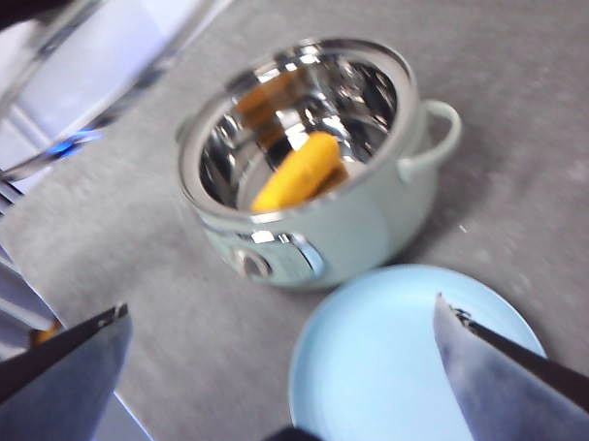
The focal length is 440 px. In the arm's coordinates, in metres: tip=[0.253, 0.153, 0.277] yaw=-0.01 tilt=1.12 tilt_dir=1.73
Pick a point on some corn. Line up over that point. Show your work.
Corn: pixel (297, 173)
Spot straight below the gripper: below the image
Error right in the image ≈ -0.045 m
Error up in the image ≈ 0.266 m
Image right, in the arm's axes = (cos(yaw), sin(yaw)) = (cos(-0.01), sin(-0.01)) = (1.000, -0.010)
Image up, in the arm's axes = (-sin(yaw), cos(yaw)) = (0.010, 1.000)
Move = error right · image right + error up · image up = -0.045 · (1.000, -0.010) + 0.266 · (0.010, 1.000) = (-0.042, 0.266) m
Target = tip + move = (0.253, 0.153) + (-0.042, 0.266) = (0.211, 0.419) m
Distance to move = √((-0.042)² + 0.266²) = 0.269 m
Lined up before the move (within 0.02 m)? 0.269 ≥ 0.02, so no
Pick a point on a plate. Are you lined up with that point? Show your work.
Plate: pixel (395, 378)
Spot straight below the gripper: below the image
Error right in the image ≈ 0.013 m
Error up in the image ≈ 0.083 m
Image right, in the arm's axes = (cos(yaw), sin(yaw)) = (cos(-0.01), sin(-0.01)) = (1.000, -0.010)
Image up, in the arm's axes = (-sin(yaw), cos(yaw)) = (0.010, 1.000)
Move = error right · image right + error up · image up = 0.013 · (1.000, -0.010) + 0.083 · (0.010, 1.000) = (0.014, 0.083) m
Target = tip + move = (0.253, 0.153) + (0.014, 0.083) = (0.267, 0.236) m
Distance to move = √(0.014² + 0.083²) = 0.084 m
Lined up (within 0.02 m)? 0.084 ≥ 0.02, so no
